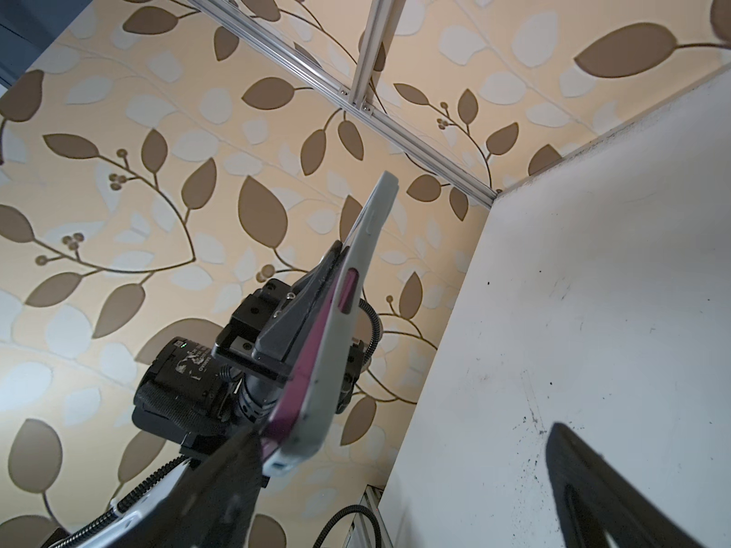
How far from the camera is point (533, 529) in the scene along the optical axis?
30.4cm

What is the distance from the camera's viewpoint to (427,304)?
2.531 feet

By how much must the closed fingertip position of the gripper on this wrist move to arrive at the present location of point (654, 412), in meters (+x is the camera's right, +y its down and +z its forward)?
(0.243, 0.066, 0.147)

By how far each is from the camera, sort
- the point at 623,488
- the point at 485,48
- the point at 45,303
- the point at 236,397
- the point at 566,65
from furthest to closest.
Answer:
1. the point at 45,303
2. the point at 485,48
3. the point at 566,65
4. the point at 236,397
5. the point at 623,488

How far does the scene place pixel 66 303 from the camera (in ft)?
2.09

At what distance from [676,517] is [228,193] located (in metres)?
0.80

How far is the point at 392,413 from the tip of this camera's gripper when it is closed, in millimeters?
688

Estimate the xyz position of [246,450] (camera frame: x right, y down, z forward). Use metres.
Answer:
(-0.032, 0.046, 0.091)

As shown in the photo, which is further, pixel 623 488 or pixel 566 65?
pixel 566 65

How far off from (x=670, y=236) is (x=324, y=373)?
395mm

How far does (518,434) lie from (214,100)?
0.83 meters

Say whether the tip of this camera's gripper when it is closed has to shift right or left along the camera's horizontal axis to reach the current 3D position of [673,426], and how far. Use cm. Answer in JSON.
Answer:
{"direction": "right", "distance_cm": 24.3}

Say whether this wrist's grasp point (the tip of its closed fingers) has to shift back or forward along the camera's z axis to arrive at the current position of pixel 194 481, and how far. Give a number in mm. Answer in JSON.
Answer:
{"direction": "back", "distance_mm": 19}

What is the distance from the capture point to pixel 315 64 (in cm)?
73.7

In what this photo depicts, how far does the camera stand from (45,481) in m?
0.61

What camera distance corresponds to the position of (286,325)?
8.14 inches

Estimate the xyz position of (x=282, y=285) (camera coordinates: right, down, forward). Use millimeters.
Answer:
(-65, 9, 261)

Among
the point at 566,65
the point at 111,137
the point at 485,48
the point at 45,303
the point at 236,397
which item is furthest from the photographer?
the point at 111,137

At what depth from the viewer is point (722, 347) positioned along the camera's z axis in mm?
214

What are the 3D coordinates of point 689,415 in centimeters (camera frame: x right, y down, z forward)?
(26.3, 10.8, 21.9)

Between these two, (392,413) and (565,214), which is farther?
(392,413)

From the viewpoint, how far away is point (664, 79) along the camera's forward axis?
375 mm

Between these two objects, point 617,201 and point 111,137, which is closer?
point 617,201

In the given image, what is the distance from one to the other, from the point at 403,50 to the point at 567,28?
0.928 feet

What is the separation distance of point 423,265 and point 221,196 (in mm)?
484

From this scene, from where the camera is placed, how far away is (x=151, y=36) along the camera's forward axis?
706mm

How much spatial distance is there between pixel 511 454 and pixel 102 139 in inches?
34.90
